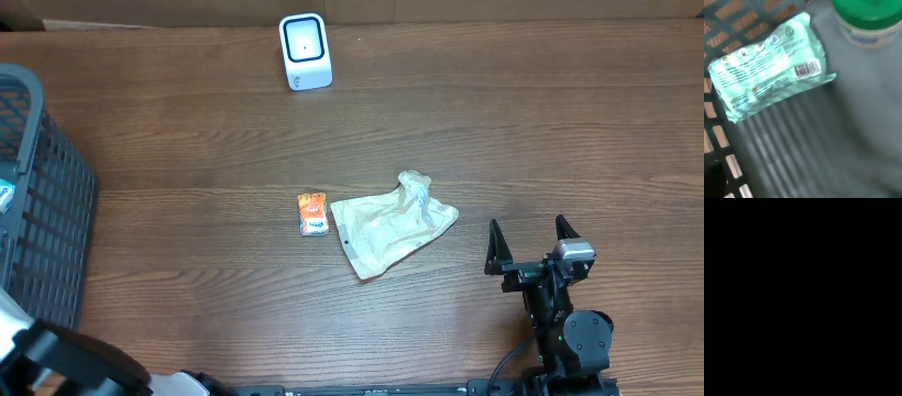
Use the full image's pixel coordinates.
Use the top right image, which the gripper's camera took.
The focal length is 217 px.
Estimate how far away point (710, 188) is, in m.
0.080
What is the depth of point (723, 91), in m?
0.224
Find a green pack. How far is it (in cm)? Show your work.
Location: (769, 68)
Edge pixels: (716, 91), (822, 44)
Size in pixels = √((822 − 716)² + (91 − 44)²) = 116 px
Real size ≈ 12.1 cm
Distance from the camera = focal length × real size / size in pixels = 217 × 12.1 / 116 = 22.6 cm
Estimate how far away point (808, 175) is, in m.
0.238
